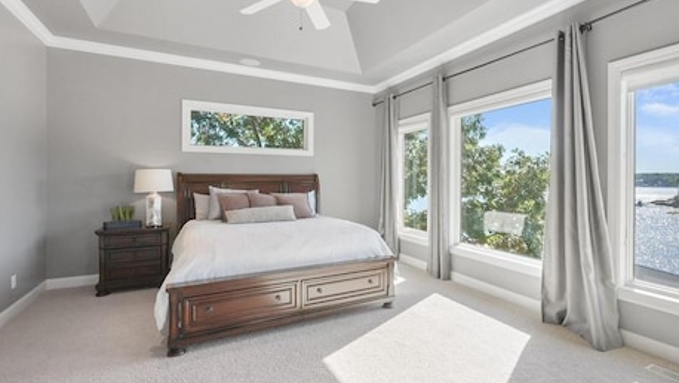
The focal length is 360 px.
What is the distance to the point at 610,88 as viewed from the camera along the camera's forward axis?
8.86 feet

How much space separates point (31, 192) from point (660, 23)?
5711 millimetres

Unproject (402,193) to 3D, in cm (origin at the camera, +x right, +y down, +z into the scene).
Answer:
(101, 4, 560)

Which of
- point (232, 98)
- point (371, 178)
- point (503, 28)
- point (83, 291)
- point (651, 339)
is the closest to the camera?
point (651, 339)

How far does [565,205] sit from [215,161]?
13.7 feet

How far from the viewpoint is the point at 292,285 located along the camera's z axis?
121 inches

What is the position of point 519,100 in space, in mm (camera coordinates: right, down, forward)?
(1834, -922, 3546)

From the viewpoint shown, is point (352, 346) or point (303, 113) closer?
point (352, 346)

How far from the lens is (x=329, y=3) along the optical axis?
4335 millimetres

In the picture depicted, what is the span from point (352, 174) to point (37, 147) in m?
3.88

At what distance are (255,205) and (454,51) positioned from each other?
9.93ft

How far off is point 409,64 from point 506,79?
147 cm

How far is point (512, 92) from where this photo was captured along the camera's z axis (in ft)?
11.7

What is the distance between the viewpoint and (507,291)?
363 centimetres

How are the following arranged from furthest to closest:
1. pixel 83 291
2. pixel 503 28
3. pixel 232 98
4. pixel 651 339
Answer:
pixel 232 98
pixel 83 291
pixel 503 28
pixel 651 339

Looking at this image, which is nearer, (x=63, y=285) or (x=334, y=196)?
(x=63, y=285)

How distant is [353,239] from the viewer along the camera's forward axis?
344cm

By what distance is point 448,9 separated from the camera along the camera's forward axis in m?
3.35

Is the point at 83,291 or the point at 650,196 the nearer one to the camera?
the point at 650,196

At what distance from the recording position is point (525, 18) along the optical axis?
3.27m

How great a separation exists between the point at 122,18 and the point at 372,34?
2713 millimetres

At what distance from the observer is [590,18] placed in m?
2.79

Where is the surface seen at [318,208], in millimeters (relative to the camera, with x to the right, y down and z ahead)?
(-303, 259, 5517)
